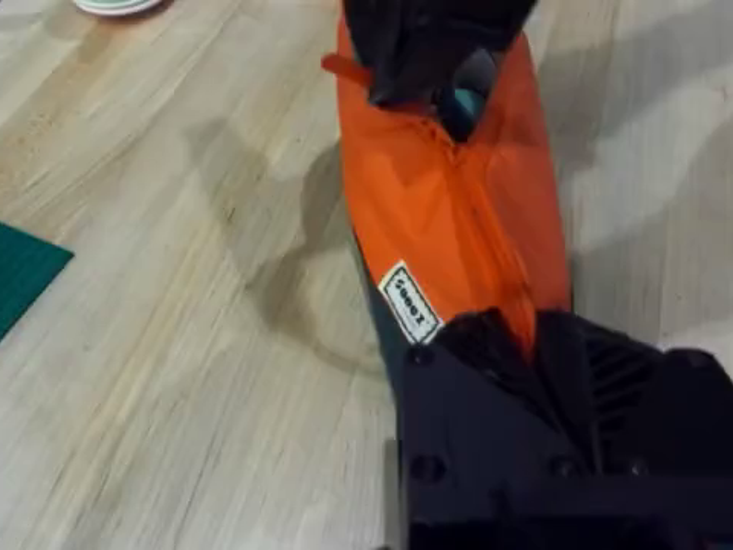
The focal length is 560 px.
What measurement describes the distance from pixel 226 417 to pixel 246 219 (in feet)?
0.376

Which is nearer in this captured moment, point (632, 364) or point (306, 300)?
point (632, 364)

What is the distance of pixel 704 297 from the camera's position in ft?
0.920

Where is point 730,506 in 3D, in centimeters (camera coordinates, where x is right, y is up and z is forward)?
(5.7, -3.6, 8.4)

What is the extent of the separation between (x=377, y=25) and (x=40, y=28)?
339mm

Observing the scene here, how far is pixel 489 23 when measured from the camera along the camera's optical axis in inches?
6.57

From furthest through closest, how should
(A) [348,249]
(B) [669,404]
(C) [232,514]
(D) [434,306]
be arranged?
(A) [348,249] → (C) [232,514] → (D) [434,306] → (B) [669,404]

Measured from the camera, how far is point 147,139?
1.170 ft

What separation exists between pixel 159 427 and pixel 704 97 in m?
0.379

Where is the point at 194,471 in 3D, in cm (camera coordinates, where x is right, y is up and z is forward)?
(-7.6, -8.7, 24.9)

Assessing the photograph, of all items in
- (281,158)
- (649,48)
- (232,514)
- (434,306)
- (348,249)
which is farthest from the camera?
(649,48)

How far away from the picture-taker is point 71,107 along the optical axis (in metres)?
0.375

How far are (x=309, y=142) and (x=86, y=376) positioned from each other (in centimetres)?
18.1

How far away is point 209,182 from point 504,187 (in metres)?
0.194

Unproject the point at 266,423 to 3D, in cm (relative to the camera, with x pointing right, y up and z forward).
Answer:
(-4.6, -6.9, 25.8)

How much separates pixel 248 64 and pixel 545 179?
25.4cm

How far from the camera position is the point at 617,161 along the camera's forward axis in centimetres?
33.0

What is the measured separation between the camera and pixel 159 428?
260mm

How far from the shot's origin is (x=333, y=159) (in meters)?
0.341

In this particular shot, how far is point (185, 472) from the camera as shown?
0.816ft

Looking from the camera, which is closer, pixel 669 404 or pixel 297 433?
pixel 669 404

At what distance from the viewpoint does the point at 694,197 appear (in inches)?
12.36

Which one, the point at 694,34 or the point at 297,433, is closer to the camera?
the point at 297,433
